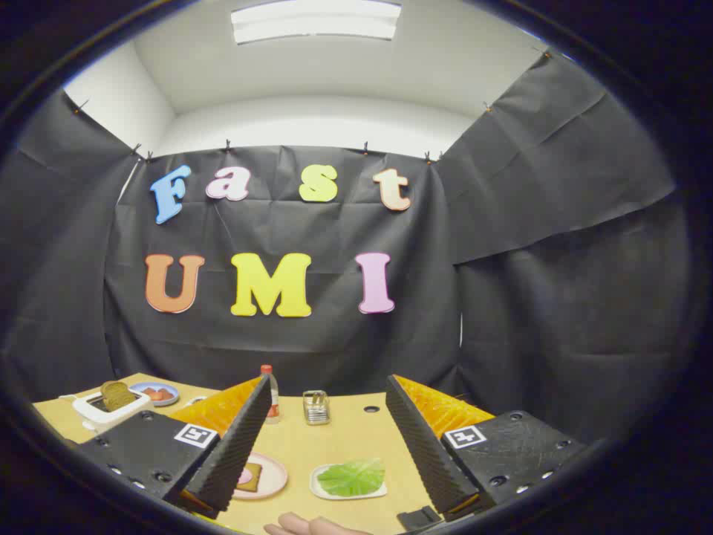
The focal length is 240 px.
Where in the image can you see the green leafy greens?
[351,476]

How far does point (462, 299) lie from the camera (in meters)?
1.077

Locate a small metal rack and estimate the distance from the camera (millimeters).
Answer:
(316, 408), 580 millimeters

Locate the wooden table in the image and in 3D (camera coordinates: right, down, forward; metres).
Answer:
(347, 439), at (-0.011, 0.528, 0.478)

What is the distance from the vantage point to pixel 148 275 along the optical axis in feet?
2.658

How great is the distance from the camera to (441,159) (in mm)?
1270

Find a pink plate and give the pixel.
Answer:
(270,475)

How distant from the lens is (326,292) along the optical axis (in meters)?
1.033

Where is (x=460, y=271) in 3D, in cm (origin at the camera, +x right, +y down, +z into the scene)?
(51.9, 2.1, 111.0)

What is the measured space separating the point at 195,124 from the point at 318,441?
2.879 m

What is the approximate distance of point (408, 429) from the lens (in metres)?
0.096

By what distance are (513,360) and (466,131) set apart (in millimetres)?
1288

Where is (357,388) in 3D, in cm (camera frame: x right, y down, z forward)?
(1.5, 63.2, 95.9)

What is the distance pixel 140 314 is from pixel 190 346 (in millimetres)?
325

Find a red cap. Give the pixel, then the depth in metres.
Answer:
[266, 368], 0.570 metres

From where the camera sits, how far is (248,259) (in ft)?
3.226

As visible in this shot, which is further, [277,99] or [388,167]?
[277,99]

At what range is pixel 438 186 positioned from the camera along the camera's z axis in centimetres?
127.1

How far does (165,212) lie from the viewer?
0.910 m

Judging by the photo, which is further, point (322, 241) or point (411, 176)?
point (411, 176)

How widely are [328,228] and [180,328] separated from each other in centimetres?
87.7

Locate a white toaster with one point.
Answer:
(110, 409)

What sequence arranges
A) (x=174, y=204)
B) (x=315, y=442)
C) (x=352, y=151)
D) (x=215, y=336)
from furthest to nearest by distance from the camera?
(x=352, y=151)
(x=174, y=204)
(x=215, y=336)
(x=315, y=442)
